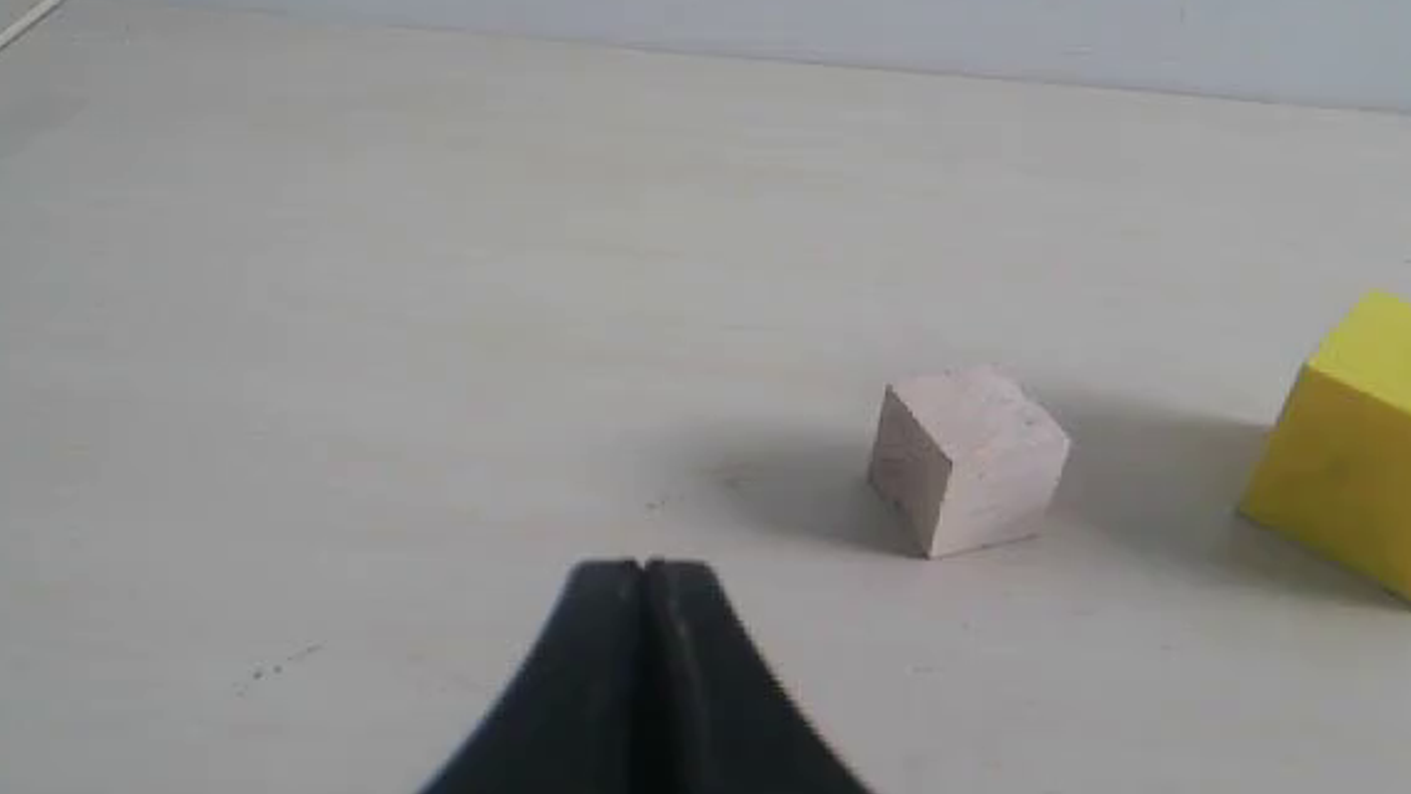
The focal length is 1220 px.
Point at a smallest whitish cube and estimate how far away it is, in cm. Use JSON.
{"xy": [973, 455], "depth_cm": 34.8}
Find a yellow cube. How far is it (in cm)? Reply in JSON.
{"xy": [1360, 450], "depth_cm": 35.5}
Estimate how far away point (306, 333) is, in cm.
44.4
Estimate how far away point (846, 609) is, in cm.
35.0
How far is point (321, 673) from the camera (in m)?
0.323
